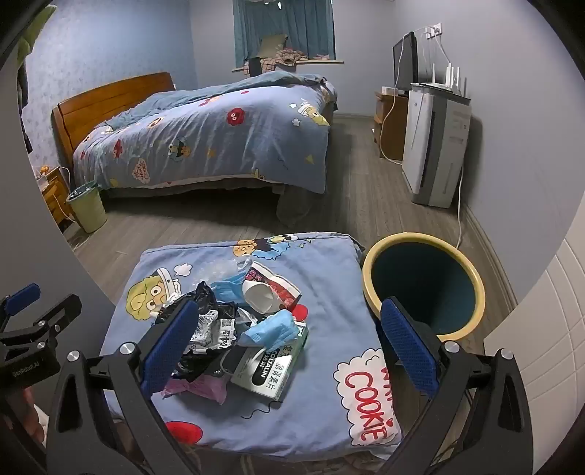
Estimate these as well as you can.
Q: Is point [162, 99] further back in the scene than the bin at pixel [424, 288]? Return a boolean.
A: true
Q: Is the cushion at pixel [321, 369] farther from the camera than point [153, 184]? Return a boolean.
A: false
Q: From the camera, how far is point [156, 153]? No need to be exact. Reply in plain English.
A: The estimated depth of point [156, 153] from the camera is 92 cm.
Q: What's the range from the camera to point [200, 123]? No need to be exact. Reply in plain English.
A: The z-distance from the camera to point [200, 123] is 81 cm.
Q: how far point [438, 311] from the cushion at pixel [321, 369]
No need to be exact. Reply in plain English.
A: Measured in 3D, the distance from point [438, 311] to the cushion at pixel [321, 369] is 36 cm.
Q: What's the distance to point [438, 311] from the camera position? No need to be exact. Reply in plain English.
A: The distance from the camera to point [438, 311] is 45 cm.
